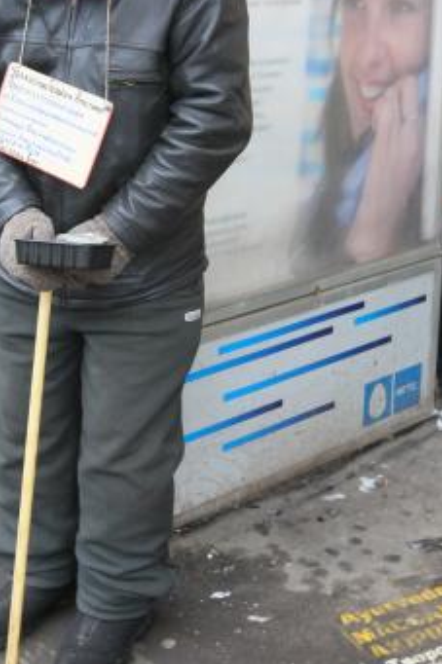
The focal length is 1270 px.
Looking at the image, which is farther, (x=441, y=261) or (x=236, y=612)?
(x=441, y=261)

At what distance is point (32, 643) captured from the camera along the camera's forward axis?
3.39 meters

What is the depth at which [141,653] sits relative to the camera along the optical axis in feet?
11.1

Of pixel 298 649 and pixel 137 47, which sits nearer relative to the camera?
pixel 137 47

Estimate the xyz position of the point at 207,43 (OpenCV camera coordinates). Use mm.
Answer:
(-29, -638, 2768)

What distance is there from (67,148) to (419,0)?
181 centimetres

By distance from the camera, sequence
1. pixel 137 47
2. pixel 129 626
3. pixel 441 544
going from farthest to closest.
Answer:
pixel 441 544, pixel 129 626, pixel 137 47

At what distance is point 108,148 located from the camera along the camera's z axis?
287cm

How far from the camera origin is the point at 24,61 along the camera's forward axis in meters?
2.90

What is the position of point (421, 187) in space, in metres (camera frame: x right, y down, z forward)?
(0.70, -0.50, 4.43)

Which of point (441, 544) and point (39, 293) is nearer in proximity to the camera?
point (39, 293)

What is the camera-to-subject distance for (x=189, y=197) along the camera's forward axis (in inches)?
113

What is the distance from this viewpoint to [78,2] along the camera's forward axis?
2821mm

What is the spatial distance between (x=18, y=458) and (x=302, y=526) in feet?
3.69

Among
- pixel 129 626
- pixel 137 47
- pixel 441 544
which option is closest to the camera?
pixel 137 47

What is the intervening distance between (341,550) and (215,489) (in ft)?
1.40

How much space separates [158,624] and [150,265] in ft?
3.49

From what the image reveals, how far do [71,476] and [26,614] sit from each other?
1.33 ft

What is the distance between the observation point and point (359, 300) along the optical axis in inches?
169

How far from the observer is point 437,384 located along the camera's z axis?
4.81 meters

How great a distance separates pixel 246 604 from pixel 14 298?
1.13 metres

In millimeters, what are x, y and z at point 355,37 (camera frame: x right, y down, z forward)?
(429, -935, 3999)

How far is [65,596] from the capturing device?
3.53 metres
